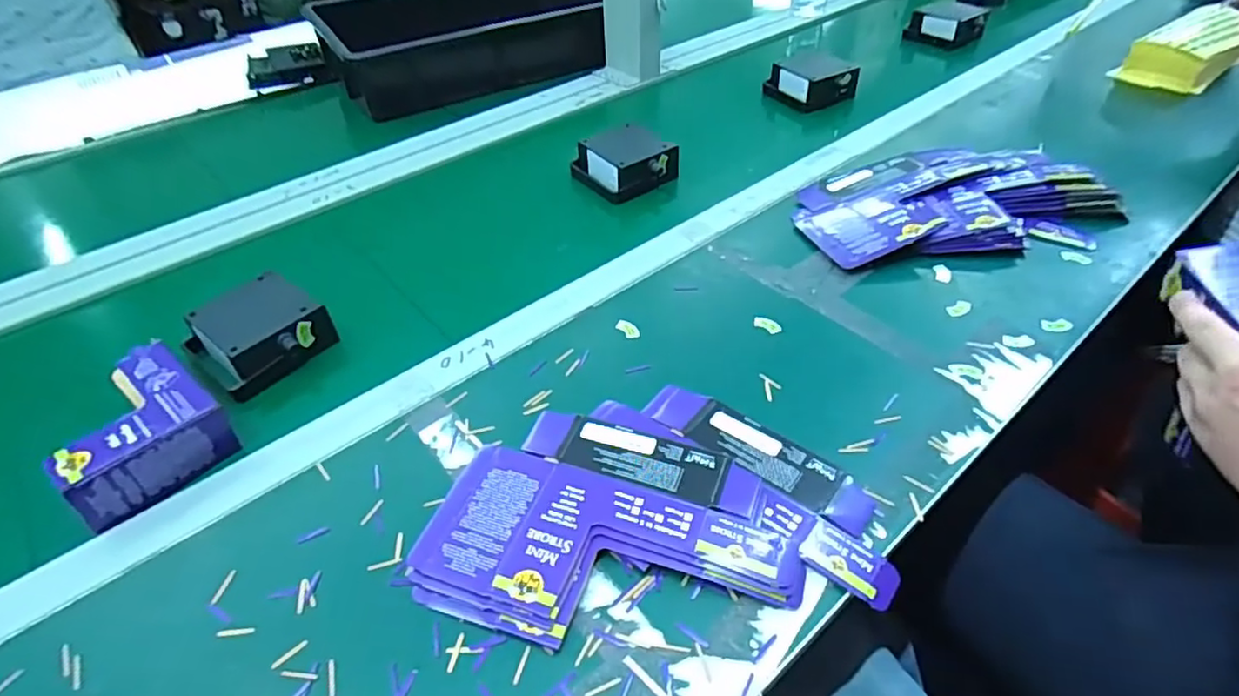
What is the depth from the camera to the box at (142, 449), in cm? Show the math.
Edges: (61, 493), (203, 385)
Real size across the view: about 12.4 cm
Size in the image = sqrt((203 - 61)^2 + (493 - 385)^2) = 178 px
Focal length: about 640 px
Depth = focal length * real size / size in the image = 640 * 12.4 / 178 = 44.6 cm
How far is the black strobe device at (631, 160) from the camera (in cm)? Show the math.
Edges: (571, 164), (679, 164)
Real size across the view: about 12.2 cm
Size in the image = 679 - 571 = 108 px
Depth = focal length * real size / size in the image = 640 * 12.2 / 108 = 72.3 cm
